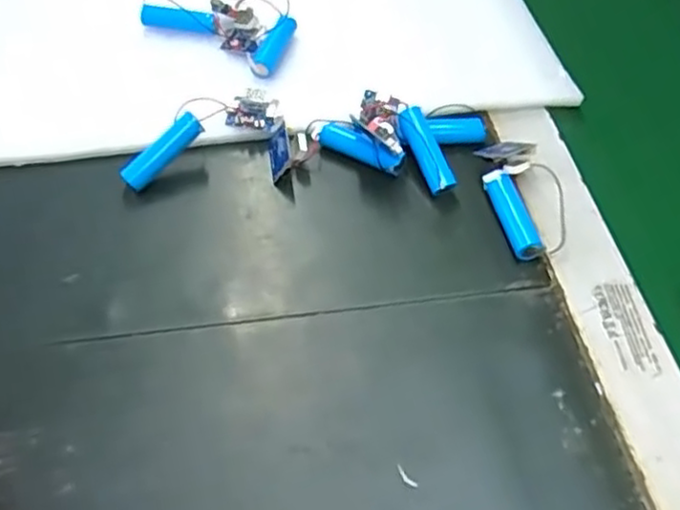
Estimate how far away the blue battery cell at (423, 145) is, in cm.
38.4
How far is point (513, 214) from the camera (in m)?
0.364
